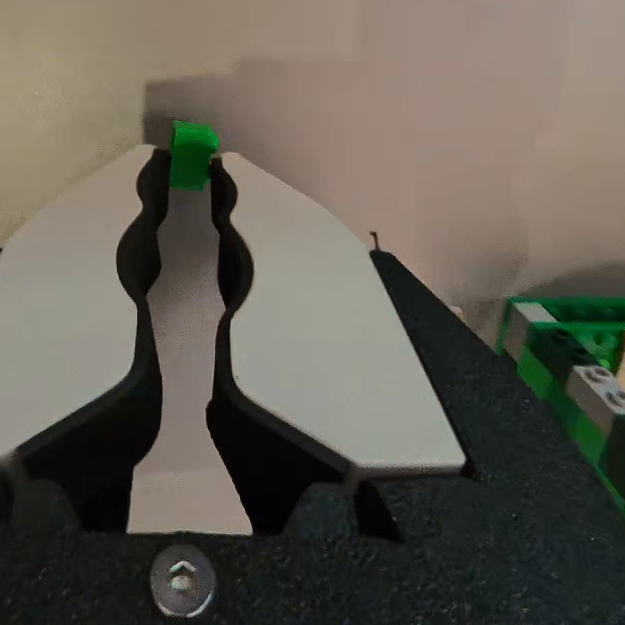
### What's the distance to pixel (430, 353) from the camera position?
85 mm

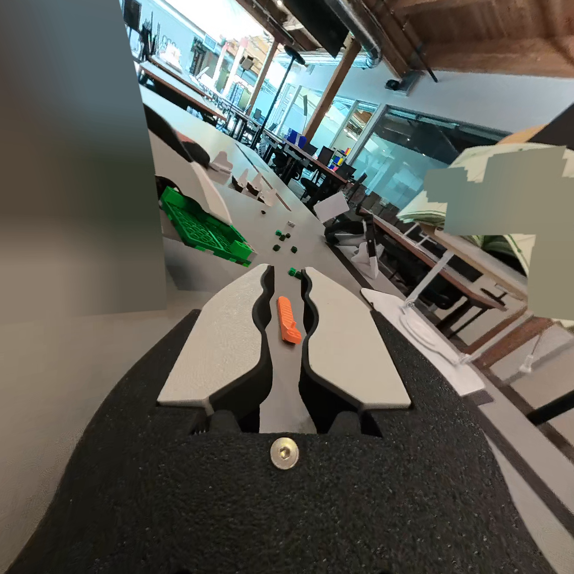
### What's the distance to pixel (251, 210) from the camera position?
502 mm

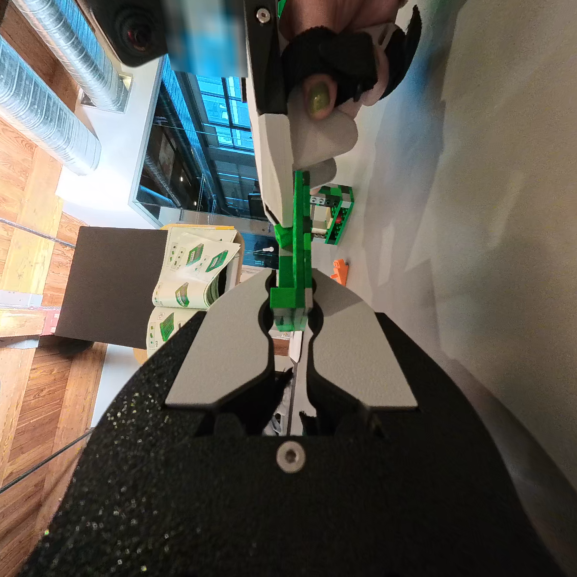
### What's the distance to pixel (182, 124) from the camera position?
4250 mm

